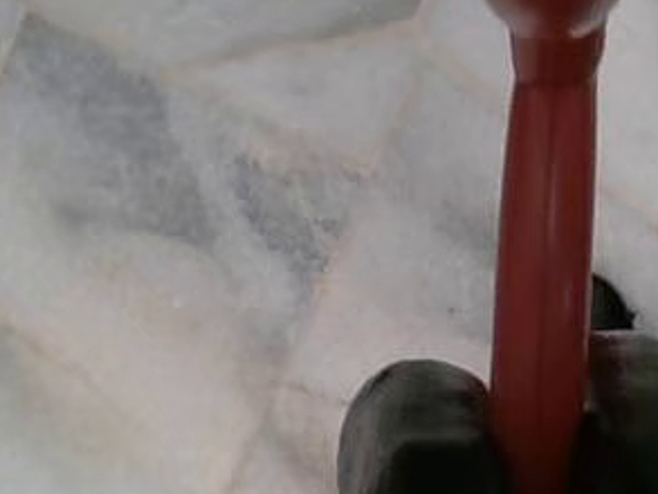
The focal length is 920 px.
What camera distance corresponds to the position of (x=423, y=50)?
2.016 ft

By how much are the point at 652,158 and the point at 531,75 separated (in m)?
0.535

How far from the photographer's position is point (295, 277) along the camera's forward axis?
24.92 inches

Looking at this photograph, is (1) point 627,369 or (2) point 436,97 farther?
(2) point 436,97

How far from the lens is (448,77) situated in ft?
2.002

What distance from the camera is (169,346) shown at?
2.148 feet

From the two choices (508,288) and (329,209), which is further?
(329,209)

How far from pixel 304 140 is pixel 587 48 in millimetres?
555

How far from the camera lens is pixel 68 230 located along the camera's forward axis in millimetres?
671

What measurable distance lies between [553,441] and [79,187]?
625 millimetres

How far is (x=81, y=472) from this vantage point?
26.38 inches

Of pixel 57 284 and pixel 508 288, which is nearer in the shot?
pixel 508 288

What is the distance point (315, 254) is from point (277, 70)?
12.7 cm

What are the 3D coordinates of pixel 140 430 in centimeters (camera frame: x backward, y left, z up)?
(-66.0, 13.4, -13.3)

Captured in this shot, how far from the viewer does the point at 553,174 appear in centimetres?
8.2

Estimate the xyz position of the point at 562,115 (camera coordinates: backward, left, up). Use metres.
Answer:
(-0.083, -0.022, 0.012)

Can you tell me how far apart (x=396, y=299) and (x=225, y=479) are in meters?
0.179

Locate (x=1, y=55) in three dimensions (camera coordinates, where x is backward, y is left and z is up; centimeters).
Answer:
(-68.2, 22.5, 13.0)

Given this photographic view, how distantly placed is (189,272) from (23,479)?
0.654 ft

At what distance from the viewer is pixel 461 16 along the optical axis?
60.9cm

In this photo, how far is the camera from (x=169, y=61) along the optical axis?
2.146ft
